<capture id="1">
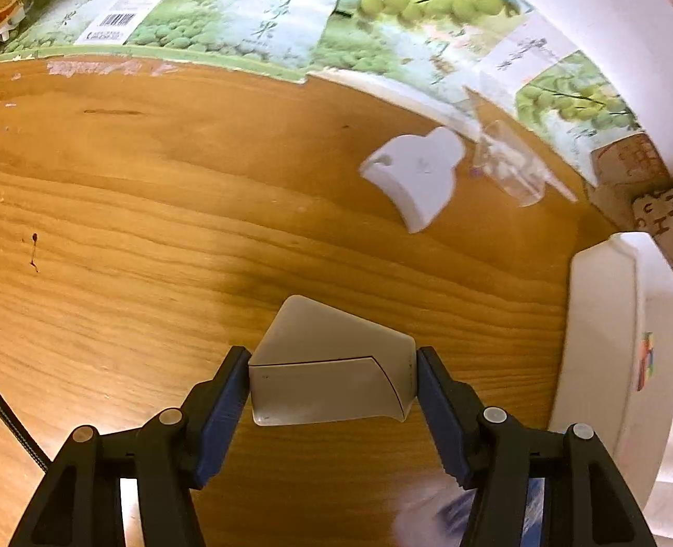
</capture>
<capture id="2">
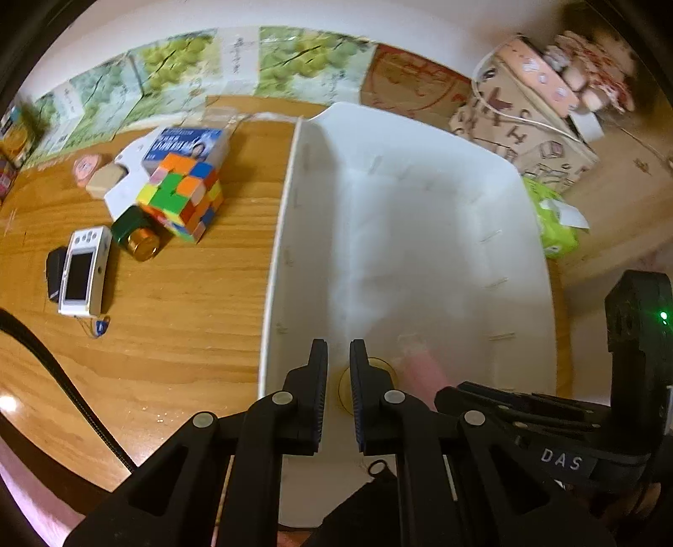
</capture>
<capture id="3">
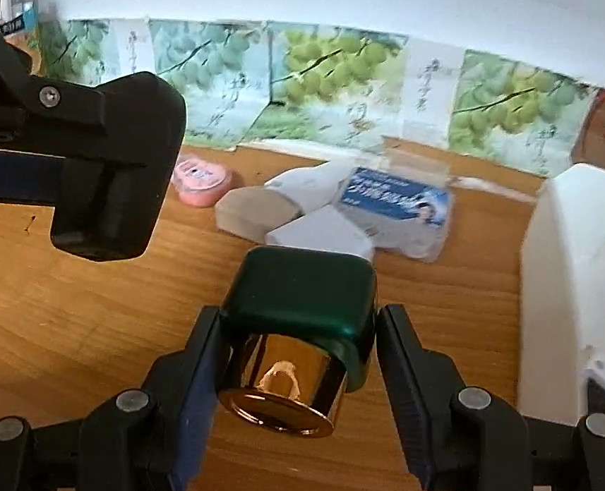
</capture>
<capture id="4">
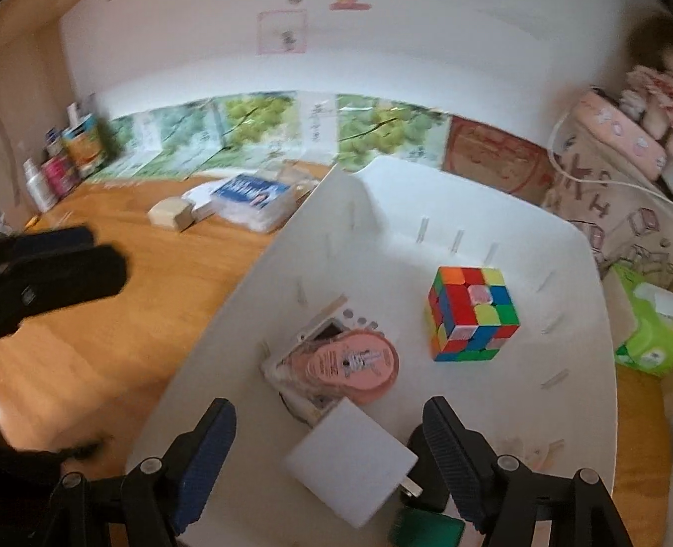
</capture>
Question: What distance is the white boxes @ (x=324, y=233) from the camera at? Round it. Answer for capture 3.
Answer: Approx. 30 cm

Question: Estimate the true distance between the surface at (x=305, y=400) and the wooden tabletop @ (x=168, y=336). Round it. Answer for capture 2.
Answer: Approx. 18 cm

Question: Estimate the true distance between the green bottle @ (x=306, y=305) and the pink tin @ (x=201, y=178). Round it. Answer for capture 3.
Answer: Approx. 29 cm

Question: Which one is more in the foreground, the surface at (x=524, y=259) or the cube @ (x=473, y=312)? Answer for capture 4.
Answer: The cube @ (x=473, y=312)

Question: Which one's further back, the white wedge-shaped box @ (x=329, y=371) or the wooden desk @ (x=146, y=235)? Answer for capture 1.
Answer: The wooden desk

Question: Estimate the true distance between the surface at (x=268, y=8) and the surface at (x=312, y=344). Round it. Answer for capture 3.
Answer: Approx. 42 cm

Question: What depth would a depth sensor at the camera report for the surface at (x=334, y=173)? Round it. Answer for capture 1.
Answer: Approx. 19 cm

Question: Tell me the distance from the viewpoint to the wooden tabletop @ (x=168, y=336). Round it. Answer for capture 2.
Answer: Approx. 19 cm

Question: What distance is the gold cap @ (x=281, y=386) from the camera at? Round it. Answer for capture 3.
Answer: Approx. 9 cm

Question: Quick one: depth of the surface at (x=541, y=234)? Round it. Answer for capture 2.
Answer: Approx. 25 cm

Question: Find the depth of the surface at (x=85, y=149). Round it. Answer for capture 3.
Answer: Approx. 9 cm

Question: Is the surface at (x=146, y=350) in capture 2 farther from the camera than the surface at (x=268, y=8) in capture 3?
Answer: No

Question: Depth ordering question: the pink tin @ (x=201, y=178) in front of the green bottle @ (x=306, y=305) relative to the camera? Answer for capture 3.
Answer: No

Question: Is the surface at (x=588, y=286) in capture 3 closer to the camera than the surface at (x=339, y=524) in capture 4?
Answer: No

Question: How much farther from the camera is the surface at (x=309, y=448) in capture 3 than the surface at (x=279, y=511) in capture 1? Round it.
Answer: 8 cm

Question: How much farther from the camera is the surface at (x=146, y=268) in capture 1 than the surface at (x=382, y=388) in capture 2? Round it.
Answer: 7 cm

